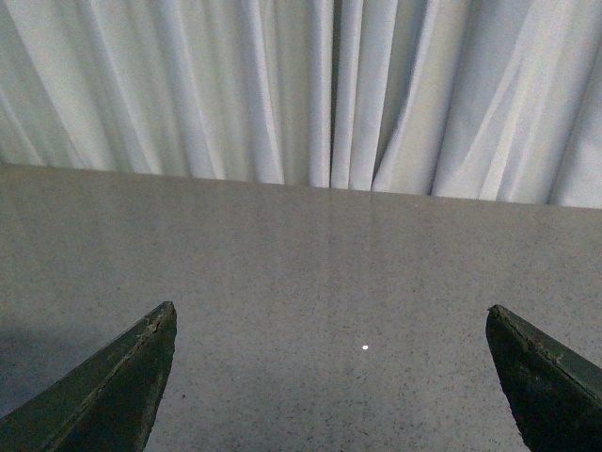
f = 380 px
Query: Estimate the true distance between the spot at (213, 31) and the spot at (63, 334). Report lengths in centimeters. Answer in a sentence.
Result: A straight line from the spot at (213, 31) to the spot at (63, 334) would be 48.3 centimeters long.
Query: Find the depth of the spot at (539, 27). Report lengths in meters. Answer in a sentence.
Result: The camera is separated from the spot at (539, 27) by 0.454 meters.
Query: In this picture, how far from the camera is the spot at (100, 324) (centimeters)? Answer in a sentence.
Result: Relative to the camera, the spot at (100, 324) sits at a depth of 41.1 centimeters.
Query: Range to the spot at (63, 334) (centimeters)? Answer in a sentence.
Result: Seen from the camera, the spot at (63, 334) lies at a depth of 40.1 centimeters.
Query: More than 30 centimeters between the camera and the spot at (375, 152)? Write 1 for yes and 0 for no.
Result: 1
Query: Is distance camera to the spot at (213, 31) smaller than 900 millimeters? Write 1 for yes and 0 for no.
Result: 1
